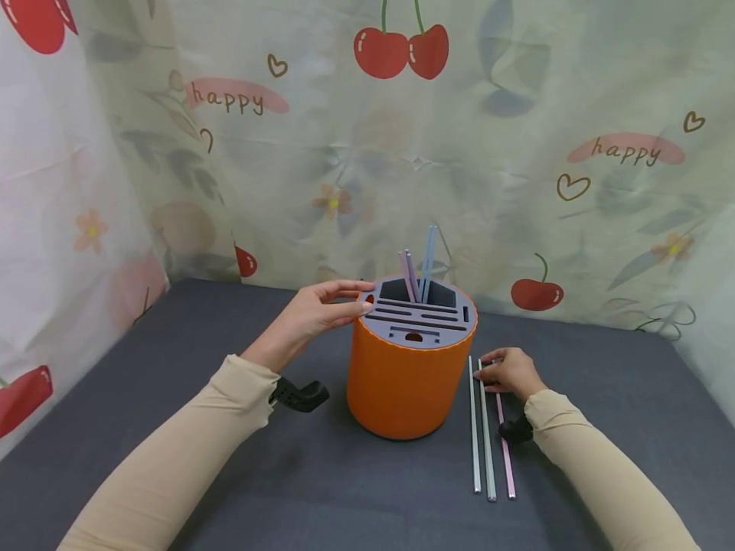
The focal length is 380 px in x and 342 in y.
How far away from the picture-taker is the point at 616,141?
21.05 inches

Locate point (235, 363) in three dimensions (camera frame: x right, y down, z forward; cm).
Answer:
(-13.1, 9.8, 39.3)

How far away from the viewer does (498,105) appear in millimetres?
544

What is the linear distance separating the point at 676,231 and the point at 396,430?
1.944 feet

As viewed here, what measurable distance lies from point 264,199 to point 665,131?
63.7cm

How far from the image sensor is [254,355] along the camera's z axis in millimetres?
397

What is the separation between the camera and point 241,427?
38.2 centimetres

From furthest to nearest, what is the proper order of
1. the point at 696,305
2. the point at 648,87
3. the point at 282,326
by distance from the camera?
1. the point at 696,305
2. the point at 648,87
3. the point at 282,326

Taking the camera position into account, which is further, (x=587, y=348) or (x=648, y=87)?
(x=587, y=348)

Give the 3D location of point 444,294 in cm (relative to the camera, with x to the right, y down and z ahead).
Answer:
(10.3, 2.9, 50.2)

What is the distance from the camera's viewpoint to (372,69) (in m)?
0.55

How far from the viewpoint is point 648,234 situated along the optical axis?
61.7cm

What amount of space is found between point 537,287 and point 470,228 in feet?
0.64

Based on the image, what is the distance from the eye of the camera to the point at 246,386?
0.38 m

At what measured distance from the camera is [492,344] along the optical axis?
28.31 inches

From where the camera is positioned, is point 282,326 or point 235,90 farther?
point 235,90

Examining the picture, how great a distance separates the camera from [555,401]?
0.45m

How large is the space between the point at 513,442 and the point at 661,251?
1.511ft

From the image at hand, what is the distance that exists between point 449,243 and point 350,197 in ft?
0.67

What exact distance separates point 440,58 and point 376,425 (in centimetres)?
55.6

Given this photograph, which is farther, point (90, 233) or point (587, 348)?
point (587, 348)

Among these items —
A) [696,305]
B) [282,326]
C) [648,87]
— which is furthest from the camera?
[696,305]

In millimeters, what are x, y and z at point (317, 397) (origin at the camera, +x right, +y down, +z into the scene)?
(-53, 147, 422)
